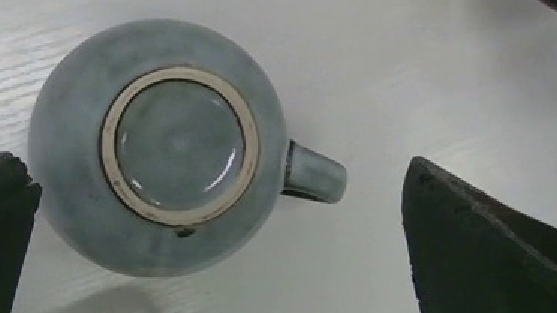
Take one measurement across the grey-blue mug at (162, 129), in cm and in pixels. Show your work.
Actual size ≈ 8.9 cm
Edges: (112, 29), (226, 256)
Apparent size = √((226 − 112)² + (256 − 29)²) = 254 px
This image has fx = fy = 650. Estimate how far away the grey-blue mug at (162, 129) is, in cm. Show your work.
Distance = focal length × actual size ÷ apparent size = 650 × 8.9 ÷ 254 = 22.8 cm
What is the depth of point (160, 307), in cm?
29.5
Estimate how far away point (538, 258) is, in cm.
8.6
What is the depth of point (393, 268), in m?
0.33
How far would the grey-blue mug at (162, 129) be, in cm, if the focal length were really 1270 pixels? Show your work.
Distance = focal length × actual size ÷ apparent size = 1270 × 8.9 ÷ 254 = 44.5 cm
